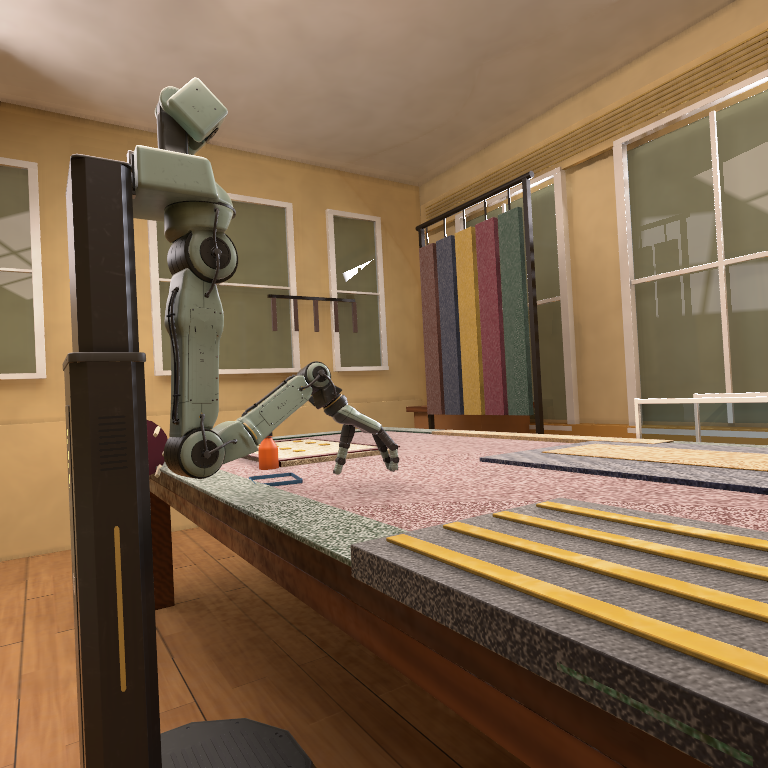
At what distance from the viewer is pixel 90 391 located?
908mm

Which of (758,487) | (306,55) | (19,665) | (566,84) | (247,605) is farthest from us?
(566,84)

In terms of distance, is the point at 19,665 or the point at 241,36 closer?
the point at 19,665

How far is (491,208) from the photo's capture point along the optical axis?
16.513 ft

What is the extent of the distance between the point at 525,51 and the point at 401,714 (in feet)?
12.90

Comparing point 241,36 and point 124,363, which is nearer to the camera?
point 124,363

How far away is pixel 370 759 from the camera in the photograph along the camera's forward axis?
1.53m

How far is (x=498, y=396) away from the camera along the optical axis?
362.3 cm

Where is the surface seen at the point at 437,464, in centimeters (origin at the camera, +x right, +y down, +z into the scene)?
(17.2, 25.8, 172.6)

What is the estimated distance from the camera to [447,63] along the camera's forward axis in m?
3.73

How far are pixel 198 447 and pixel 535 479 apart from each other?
815mm

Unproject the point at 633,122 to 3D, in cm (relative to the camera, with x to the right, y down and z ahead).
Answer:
(172.0, -180.3, 371.0)

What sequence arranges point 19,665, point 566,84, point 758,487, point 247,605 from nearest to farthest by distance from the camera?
point 758,487 < point 19,665 < point 247,605 < point 566,84

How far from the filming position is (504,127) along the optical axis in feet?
15.42

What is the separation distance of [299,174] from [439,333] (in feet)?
7.50

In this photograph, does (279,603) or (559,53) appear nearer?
(279,603)

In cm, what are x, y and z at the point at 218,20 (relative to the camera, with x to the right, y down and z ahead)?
(-98.3, -216.0, 319.7)

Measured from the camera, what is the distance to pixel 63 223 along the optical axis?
161.25 inches

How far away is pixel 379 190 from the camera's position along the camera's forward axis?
567.2 cm

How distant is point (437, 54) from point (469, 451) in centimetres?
294.5

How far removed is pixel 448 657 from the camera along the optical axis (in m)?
0.64

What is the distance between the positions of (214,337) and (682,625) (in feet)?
3.10

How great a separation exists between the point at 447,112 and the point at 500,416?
2.52 metres
